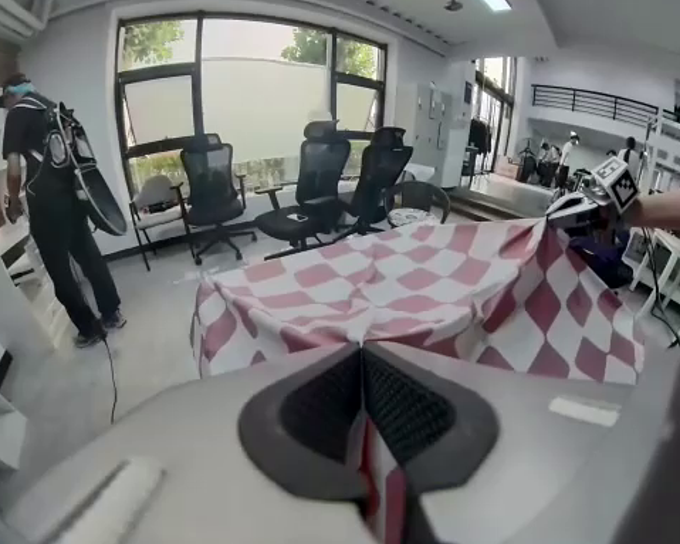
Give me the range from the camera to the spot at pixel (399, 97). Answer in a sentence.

From the viewpoint of this photo, the spot at pixel (399, 97) is 246 centimeters away.

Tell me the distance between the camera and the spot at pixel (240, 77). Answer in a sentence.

In camera coordinates, the spot at pixel (240, 77) has a depth of 181 centimeters.

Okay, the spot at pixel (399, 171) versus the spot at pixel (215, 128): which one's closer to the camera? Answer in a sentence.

The spot at pixel (399, 171) and the spot at pixel (215, 128) differ in depth, and the closer of them is the spot at pixel (399, 171).

